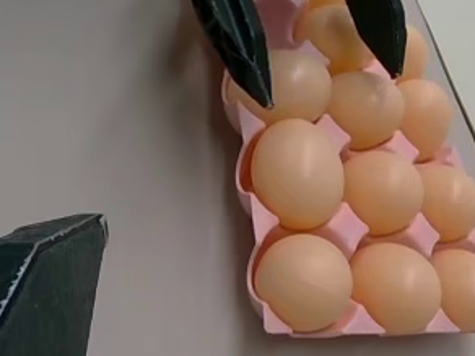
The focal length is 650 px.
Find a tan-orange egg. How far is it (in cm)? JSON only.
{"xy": [396, 280], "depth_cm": 26.2}
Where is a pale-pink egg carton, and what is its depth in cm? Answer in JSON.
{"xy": [280, 0], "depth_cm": 32.7}
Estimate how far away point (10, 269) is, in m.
0.071
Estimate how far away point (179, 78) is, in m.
0.303
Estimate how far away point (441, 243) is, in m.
0.307
